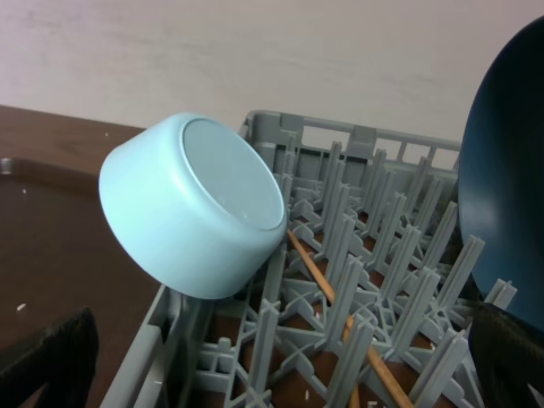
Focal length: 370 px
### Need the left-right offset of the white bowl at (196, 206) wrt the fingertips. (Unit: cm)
4.2 centimeters left

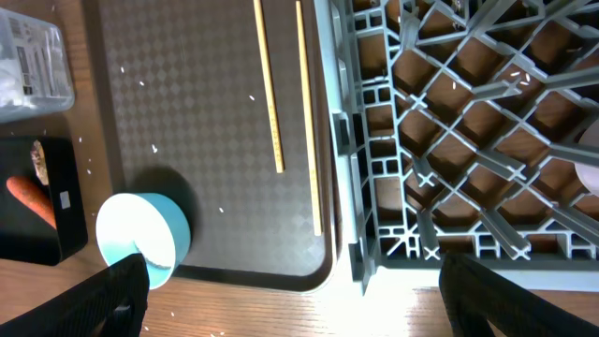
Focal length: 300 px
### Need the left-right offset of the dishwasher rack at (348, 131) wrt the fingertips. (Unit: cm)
3.8 centimeters right

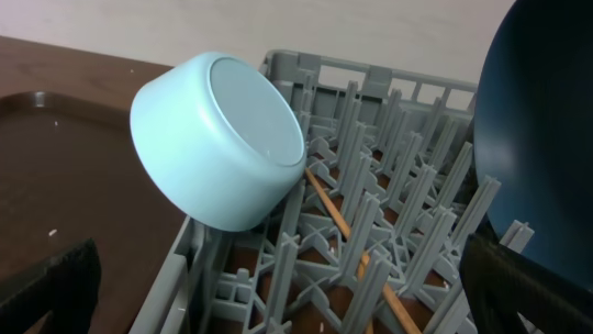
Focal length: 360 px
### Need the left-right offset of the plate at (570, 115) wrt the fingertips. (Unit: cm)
21.0 centimeters right

